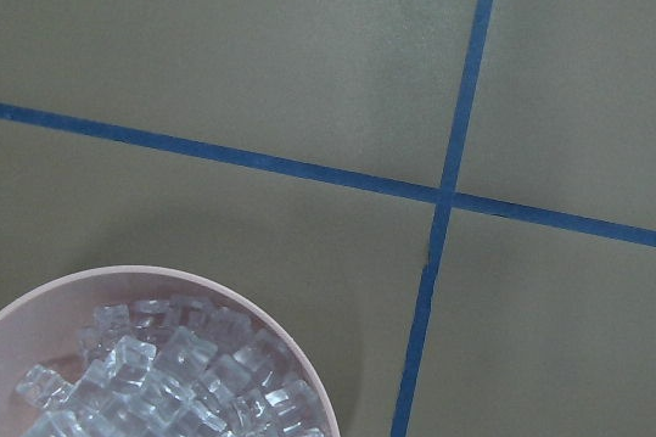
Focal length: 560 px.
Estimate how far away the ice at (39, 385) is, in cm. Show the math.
True size: about 2.6 cm
Opposite edges: (25, 374), (61, 402)
Size in the image = sqrt((61 - 25)^2 + (402 - 374)^2) = 46 px
Depth = focal length * true size / size in the image = 560 * 2.6 / 46 = 31.7 cm
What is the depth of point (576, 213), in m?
0.360
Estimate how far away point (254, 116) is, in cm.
36.4
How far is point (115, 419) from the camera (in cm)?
30.1
